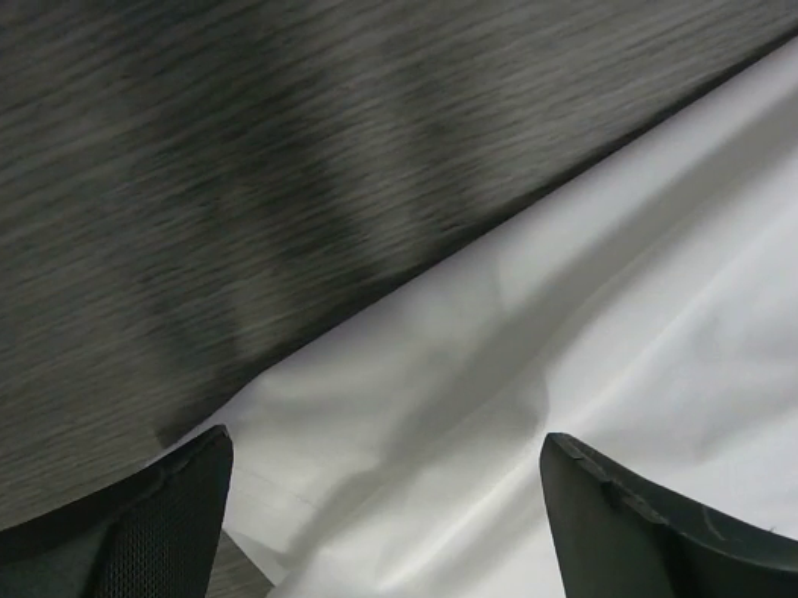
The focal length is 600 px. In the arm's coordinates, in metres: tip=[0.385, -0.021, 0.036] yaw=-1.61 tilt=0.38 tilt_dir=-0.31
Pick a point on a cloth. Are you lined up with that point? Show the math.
Cloth: pixel (678, 311)
Going straight down, the gripper lands at: (383, 392)
Gap right in the image ≈ 0.084 m
Gap up in the image ≈ 0.021 m
Image right, in the arm's axes = (cos(yaw), sin(yaw)) = (cos(-1.61), sin(-1.61)) = (-0.039, -0.999)
Image up, in the arm's axes = (-sin(yaw), cos(yaw)) = (0.999, -0.039)
Move = gap right × image right + gap up × image up = 0.084 × (-0.039, -0.999) + 0.021 × (0.999, -0.039) = (0.018, -0.085) m
New position = tip + move = (0.385, -0.021) + (0.018, -0.085) = (0.403, -0.106) m
Distance to move = √(0.018² + (-0.085)²) = 0.087 m
Lined up (within 0.02 m)? 0.087 ≥ 0.02, so no
